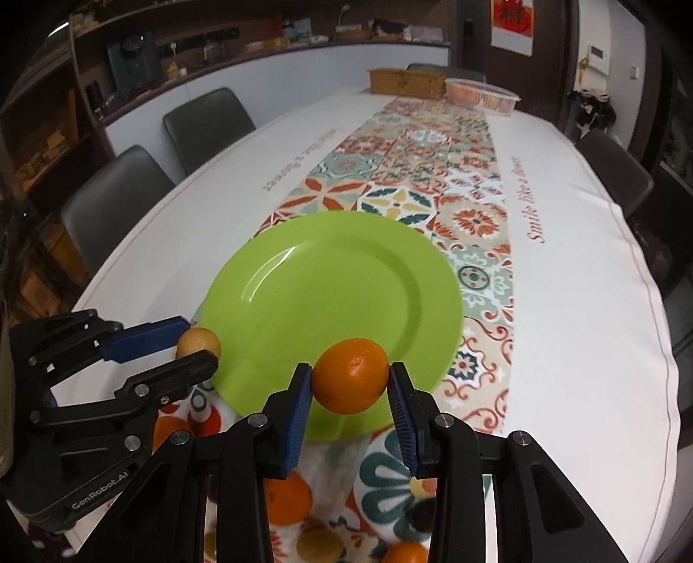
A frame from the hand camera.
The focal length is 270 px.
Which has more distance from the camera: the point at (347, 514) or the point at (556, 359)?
The point at (556, 359).
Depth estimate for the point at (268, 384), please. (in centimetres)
18.0 cm.
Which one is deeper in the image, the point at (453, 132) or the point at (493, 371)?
The point at (453, 132).
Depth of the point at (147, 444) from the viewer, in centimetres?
6.8 cm.
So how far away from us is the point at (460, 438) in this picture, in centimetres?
6.7 cm.
